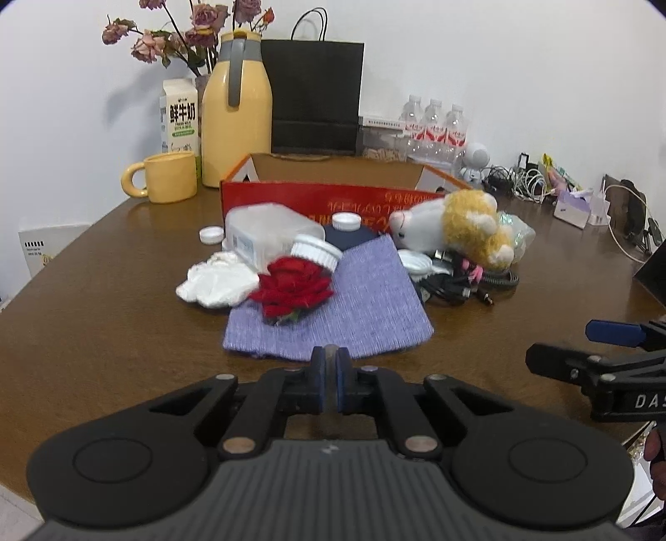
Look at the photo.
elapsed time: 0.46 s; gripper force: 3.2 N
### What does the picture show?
A robot gripper faces a brown table holding a red flower, a folded cloth, a plush toy, a yellow mug and pitcher, bottles, cables and other items.

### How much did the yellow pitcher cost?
I can't tell its price from the photo.

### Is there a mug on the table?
Yes, there is.

### Checking: how far is the purple cloth located at (354, 291) from my camera right now, in centimetres? Just the number.
22

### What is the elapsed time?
The elapsed time is 0.46 s.

### Estimate the camera's range to pixel (326, 287). (Unit: centimetres) Just the number.
22

### Tell me how far into the scene pixel (508, 362) sits, measured from the camera. (Unit: centimetres) Just the number.
20

### Is it pixel (396, 230) or pixel (119, 141) that's farther from the camera?
pixel (119, 141)

